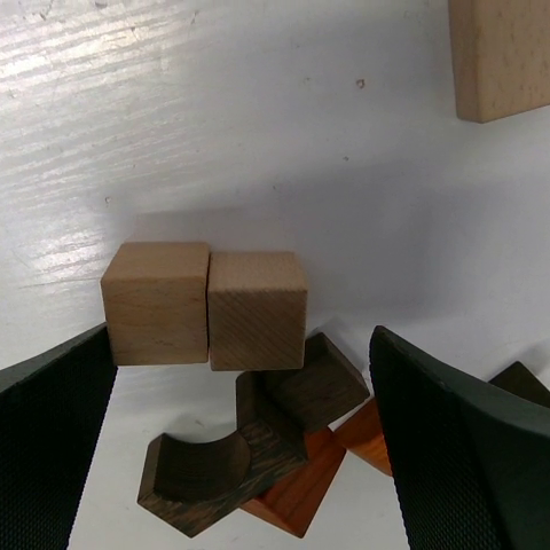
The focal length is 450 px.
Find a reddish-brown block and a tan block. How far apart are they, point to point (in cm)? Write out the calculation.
Reddish-brown block: at (288, 507), depth ~ 17.6 cm
Tan block: at (155, 281), depth ~ 13.0 cm
Offset across the image ~ 9.9 cm
Depth offset = 17.6 - 13.0 = 4.6 cm
Straight-line distance = sqrt(offset across the image**2 + depth offset**2) = sqrt(9.9**2 + 4.6**2) = 10.9 cm
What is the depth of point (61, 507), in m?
0.109
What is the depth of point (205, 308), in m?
0.134
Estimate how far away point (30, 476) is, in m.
0.094
